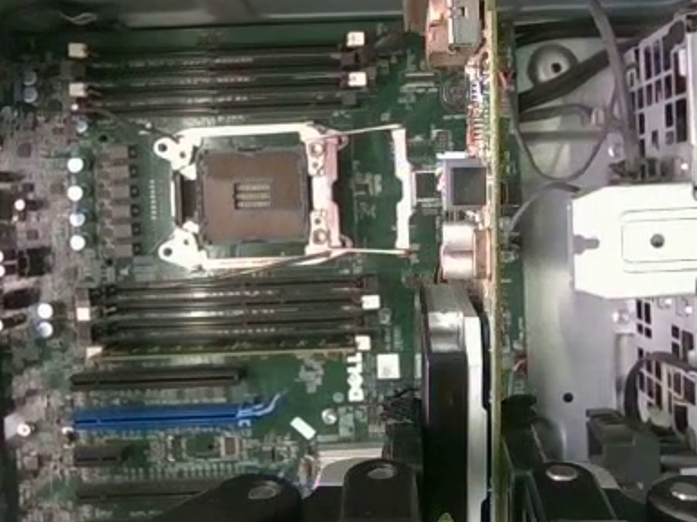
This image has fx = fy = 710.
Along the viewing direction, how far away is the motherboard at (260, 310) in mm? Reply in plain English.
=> The depth is 389 millimeters.
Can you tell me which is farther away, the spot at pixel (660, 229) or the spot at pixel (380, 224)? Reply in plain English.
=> Probably the spot at pixel (380, 224).
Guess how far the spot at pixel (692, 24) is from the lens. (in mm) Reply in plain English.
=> That's 290 millimeters.
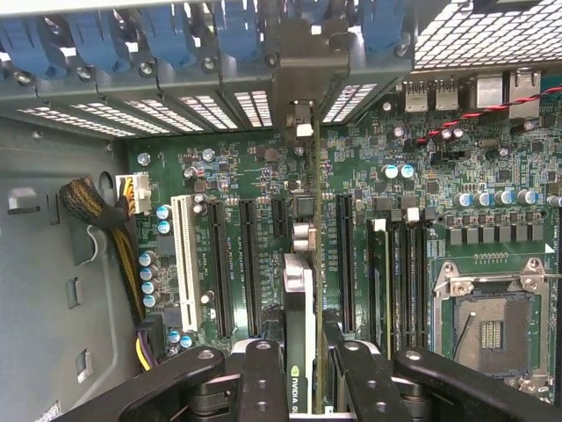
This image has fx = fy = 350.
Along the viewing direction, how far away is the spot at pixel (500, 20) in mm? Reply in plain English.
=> The depth is 124 millimeters.
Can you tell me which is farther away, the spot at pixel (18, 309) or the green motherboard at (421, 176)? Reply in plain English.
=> Probably the green motherboard at (421, 176).
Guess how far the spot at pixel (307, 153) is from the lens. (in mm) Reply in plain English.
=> That's 218 millimeters.
